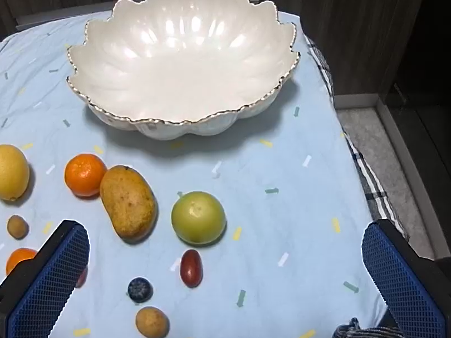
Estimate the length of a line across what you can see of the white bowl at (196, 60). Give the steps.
Real span ≈ 26.7 cm
Edge pixels: (75, 72), (293, 49)
Apparent span = √((293 − 75)² + (72 − 49)²) = 219 px
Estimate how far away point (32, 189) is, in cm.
33.5
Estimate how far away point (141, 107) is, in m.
0.410
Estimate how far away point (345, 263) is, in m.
0.277
